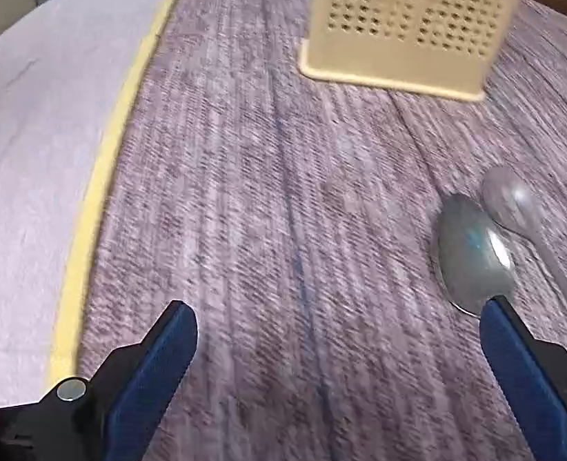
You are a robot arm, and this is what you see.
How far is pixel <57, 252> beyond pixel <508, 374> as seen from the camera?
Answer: about 7.4 cm
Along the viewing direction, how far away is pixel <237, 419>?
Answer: about 12.7 cm
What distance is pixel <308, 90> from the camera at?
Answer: about 25.4 cm
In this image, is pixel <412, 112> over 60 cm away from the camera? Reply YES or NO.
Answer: NO
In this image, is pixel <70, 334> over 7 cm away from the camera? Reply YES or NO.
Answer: YES
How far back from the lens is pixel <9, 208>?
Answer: about 17.4 cm
